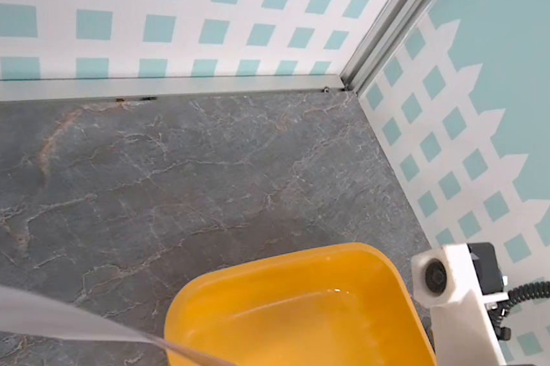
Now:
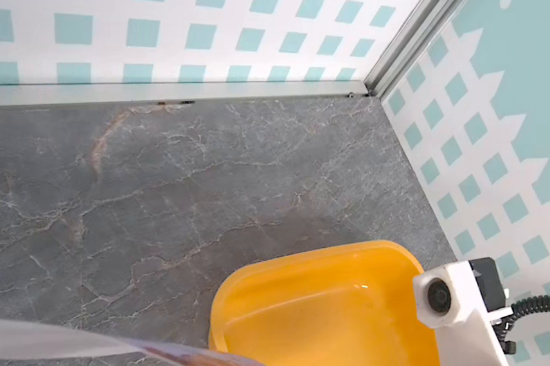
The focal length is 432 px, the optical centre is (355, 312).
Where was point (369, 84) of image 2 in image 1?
[345, 78]
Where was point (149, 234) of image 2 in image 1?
[103, 240]
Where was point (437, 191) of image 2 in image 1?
[417, 188]
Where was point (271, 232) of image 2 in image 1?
[238, 235]
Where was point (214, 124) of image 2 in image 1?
[176, 121]
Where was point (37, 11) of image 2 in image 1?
out of view
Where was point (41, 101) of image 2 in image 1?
out of view
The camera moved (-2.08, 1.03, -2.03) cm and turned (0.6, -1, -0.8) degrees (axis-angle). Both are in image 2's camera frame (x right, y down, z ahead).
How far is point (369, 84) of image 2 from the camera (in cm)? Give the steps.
Same point in image 1: (345, 78)
Lens distortion: small, but non-square pixels can throw off triangulation
Depth by eye ≈ 67.9 cm
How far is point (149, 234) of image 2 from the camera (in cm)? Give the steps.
Same point in image 1: (103, 240)
Lens distortion: small
With the camera's turn undone = (103, 240) rotated by (-0.6, 1, 0.8) degrees = (114, 242)
Parallax in x = 114 − 149 = -35 px
Pixels from centre = 114 − 355 = -241 px
Depth = (focal length × move right − pixels from centre × move ahead) ÷ parallax = (432 × (-2.08) − (-241) × (-2.03)) ÷ (-35) = (-898.56 − 489.23) ÷ (-35) = -1387.79 ÷ (-35) = 39.7 cm
